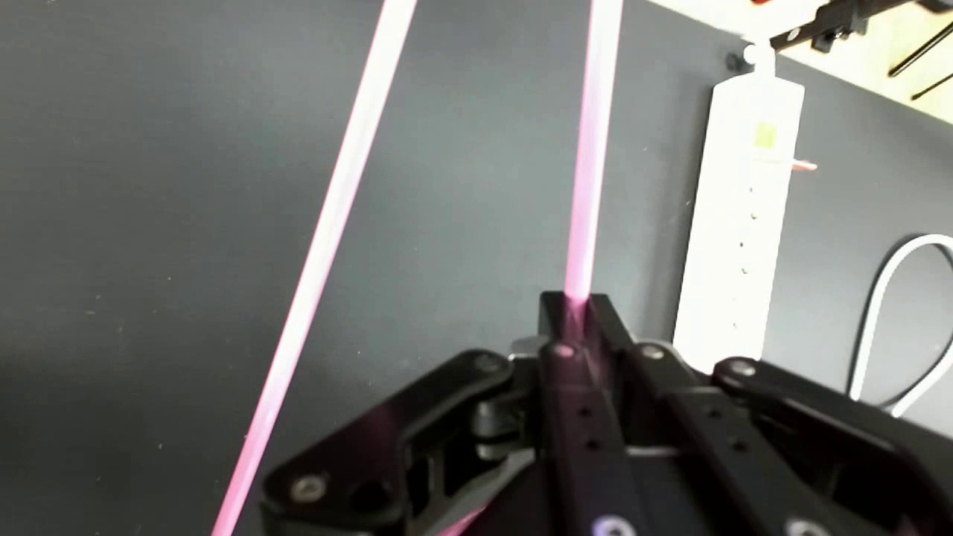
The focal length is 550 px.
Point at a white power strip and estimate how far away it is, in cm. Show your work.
Pixel: (756, 99)
Edges: (693, 216), (780, 230)
Size in pixels = √((780 - 693)² + (230 - 216)²) = 88 px
Physical size ≈ 6.4 cm
Depth = focal length · physical size / size in pixels = 550 · 6.4 / 88 = 40.0 cm
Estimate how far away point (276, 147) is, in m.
0.324
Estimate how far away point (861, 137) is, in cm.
48.3
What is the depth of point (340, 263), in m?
0.342
